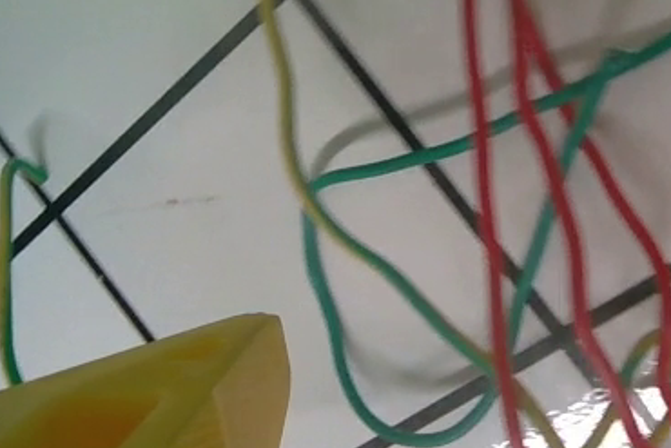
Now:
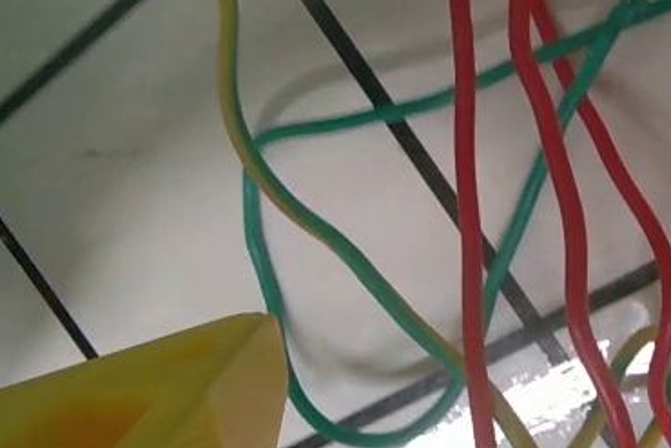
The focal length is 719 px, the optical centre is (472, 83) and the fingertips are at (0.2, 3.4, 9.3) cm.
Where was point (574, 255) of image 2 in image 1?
[578, 272]
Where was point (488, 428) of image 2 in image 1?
[515, 422]
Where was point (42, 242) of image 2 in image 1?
[133, 281]
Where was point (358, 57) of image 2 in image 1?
[396, 110]
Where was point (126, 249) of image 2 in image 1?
[204, 284]
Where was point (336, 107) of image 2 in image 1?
[378, 153]
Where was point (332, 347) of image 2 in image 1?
[387, 361]
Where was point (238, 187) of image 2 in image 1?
[298, 226]
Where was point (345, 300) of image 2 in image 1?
[395, 320]
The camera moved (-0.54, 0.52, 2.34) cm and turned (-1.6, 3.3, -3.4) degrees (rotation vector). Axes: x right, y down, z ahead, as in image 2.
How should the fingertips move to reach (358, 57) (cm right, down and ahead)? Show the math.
In image 1: (396, 110)
Lens distortion: small
Corrected for the turn = (396, 110) rotated by (1.6, -3.3, 3.4) degrees = (353, 84)
Disparity in y = 84 - 57 = 27 px
Pixels from centre = 84 - 83 = 1 px
Depth = (focal length · move down - pixels from centre · move ahead) / disparity = (719 · 0.52 - 1 · 2.34) / 27 = (373.88 - 2.34) / 27 = 371.54 / 27 = 13.8 cm
Right of the camera = (x - centre x) · depth / focal length = (358 - 472) · 13.8 / 719 = -2.2 cm
Down from the camera = (y - centre y) · depth / focal length = (57 - 83) · 13.8 / 719 = -0.5 cm
Offset = (right, down, depth) - fingertips = (-2.2, -0.5, 13.8) - (0.2, 3.4, 9.3) = (-2.4, -3.9, 4.5) cm
If I closed now, would that point be between the fingertips? no
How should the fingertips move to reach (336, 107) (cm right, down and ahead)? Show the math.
In image 1: (378, 153)
Lens distortion: small
Corrected for the turn = (378, 153) rotated by (1.6, -3.3, 3.4) degrees = (332, 126)
Disparity in y = 126 - 107 = 19 px
Pixels from centre = 126 - 83 = 43 px
Depth = (focal length · move down - pixels from centre · move ahead) / disparity = (719 · 0.52 - 43 · 2.34) / 19 = (373.88 - 100.62) / 19 = 273.26 / 19 = 14.4 cm
Right of the camera = (x - centre x) · depth / focal length = (336 - 472) · 14.4 / 719 = -2.7 cm
Down from the camera = (y - centre y) · depth / focal length = (107 - 83) · 14.4 / 719 = 0.5 cm
Offset = (right, down, depth) - fingertips = (-2.7, 0.5, 14.4) - (0.2, 3.4, 9.3) = (-2.9, -2.9, 5.1) cm
If I closed now, would that point be between the fingertips? no
